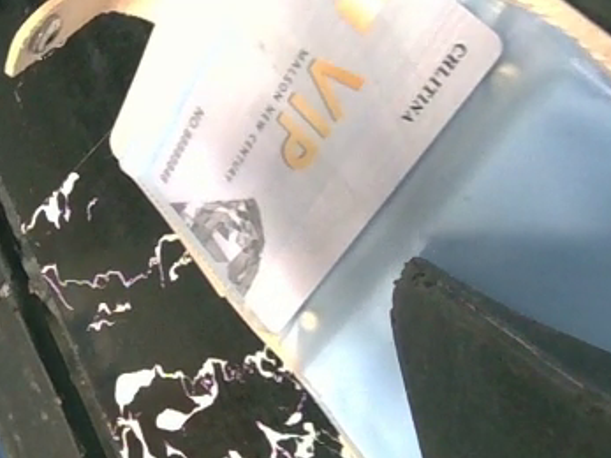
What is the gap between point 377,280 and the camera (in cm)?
16.5

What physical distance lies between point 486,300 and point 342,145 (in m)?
0.050

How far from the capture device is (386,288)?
164mm

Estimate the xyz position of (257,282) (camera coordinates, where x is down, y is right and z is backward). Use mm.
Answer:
(13, -12, -186)

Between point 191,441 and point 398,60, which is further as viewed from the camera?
point 191,441

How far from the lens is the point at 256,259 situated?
18.4cm

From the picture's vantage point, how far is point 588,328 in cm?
13.9

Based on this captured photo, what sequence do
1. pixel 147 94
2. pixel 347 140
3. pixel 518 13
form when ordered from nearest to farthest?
pixel 518 13, pixel 347 140, pixel 147 94

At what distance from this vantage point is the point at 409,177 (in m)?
0.153

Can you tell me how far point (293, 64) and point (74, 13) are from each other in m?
0.077

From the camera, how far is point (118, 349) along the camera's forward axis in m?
0.243

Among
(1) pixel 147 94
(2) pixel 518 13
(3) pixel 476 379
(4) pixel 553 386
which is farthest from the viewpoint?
(1) pixel 147 94

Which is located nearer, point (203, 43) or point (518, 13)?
point (518, 13)

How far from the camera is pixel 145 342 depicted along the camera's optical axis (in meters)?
0.232

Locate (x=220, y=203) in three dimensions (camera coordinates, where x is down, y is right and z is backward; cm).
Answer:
(-0.6, -2.1, -18.6)

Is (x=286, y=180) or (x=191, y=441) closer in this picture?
(x=286, y=180)

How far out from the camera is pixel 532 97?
137mm

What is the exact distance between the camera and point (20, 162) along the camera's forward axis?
0.839 feet

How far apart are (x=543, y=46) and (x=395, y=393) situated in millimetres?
78

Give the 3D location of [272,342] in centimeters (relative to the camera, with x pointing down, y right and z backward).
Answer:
(2.8, -0.9, -19.1)

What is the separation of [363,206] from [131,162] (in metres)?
0.075

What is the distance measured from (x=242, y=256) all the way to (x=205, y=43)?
0.052 metres
